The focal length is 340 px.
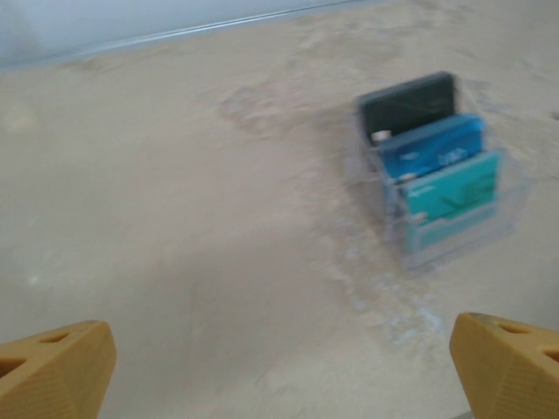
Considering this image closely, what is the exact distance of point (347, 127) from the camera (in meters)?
0.340

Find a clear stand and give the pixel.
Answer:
(458, 241)

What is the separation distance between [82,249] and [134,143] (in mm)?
113

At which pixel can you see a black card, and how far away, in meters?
(408, 103), 0.260 meters

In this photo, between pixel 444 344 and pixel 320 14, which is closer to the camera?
pixel 444 344

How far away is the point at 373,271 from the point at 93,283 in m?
0.211

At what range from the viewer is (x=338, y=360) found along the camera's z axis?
0.225 metres

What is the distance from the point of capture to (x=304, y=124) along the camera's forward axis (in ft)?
1.124

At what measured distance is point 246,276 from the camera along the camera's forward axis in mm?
256

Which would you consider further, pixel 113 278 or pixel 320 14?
pixel 320 14

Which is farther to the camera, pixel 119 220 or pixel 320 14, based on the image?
pixel 320 14

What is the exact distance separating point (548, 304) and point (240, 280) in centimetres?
22.6

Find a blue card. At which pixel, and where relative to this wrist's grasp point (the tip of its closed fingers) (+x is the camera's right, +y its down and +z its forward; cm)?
(434, 153), offset (11.9, -7.5, 16.1)

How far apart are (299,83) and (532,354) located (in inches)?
13.88

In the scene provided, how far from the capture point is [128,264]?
0.260 metres

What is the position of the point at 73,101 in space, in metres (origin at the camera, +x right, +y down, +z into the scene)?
(-0.215, -0.112, 0.358)

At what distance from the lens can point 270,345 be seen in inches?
9.05

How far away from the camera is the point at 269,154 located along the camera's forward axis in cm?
32.0

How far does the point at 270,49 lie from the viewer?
410mm

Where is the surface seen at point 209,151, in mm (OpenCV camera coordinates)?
(-63, -53, 322)

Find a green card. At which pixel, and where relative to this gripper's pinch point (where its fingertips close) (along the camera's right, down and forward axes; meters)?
(453,188), offset (0.130, -0.048, 0.156)
